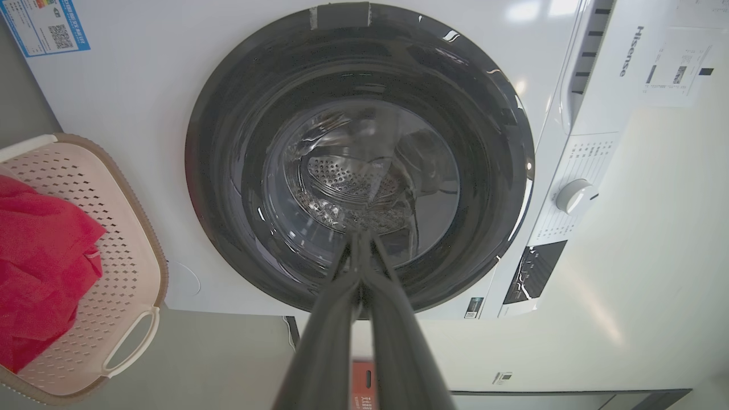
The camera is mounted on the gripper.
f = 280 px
Query: What is the depth value of the spot at pixel (x=284, y=345)? Give it in cm.
Result: Roughly 112.5 centimetres
Query: Estimate depth: the spot at pixel (x=417, y=49). Give it in cm.
Result: Roughly 29.1 centimetres
Query: Is the spot at pixel (x=285, y=345) less than 70 centimetres away from where the picture was taken?
Result: No
Query: Please compute the straight-line distance between the spot at pixel (x=73, y=293) and the spot at pixel (x=284, y=345). Give it in cm.
Result: Roughly 90.7 centimetres
